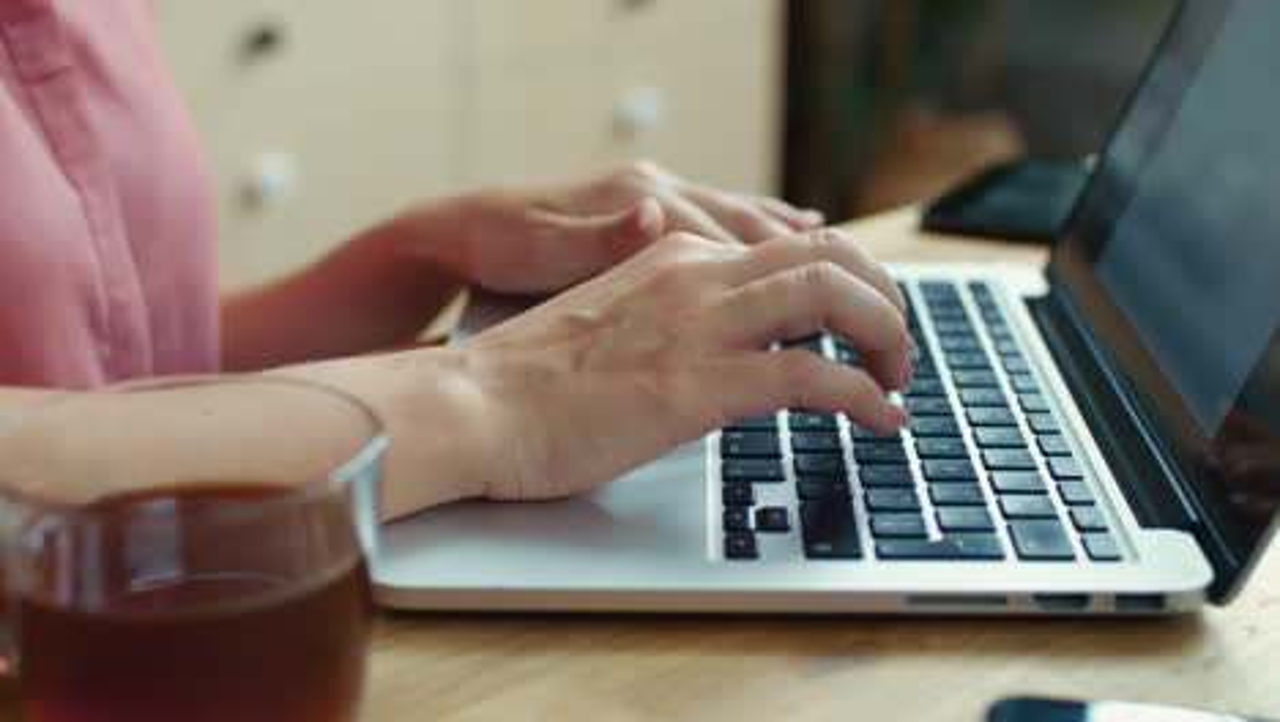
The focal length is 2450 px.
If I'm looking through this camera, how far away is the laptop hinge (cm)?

73.9

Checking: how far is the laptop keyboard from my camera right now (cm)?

70.5

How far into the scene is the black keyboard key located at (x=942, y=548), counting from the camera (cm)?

65.6

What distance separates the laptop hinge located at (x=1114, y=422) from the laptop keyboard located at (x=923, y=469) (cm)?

7.2

